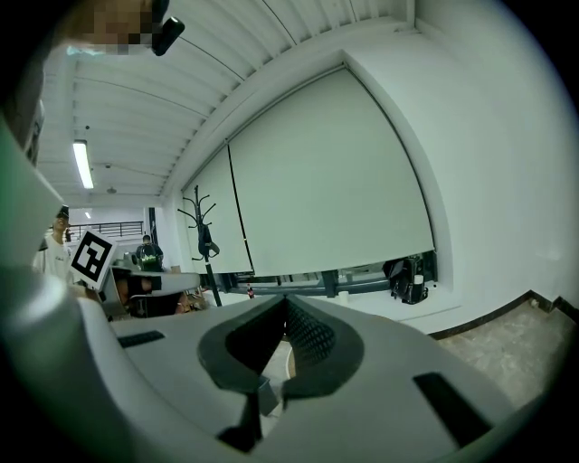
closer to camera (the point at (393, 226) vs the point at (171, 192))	point at (393, 226)
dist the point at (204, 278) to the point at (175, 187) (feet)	6.9
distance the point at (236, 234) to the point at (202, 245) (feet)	1.9
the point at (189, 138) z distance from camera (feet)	5.6
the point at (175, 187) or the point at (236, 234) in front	point at (236, 234)
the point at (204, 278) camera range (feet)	8.5
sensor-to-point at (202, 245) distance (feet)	3.6
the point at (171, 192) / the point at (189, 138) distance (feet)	4.6
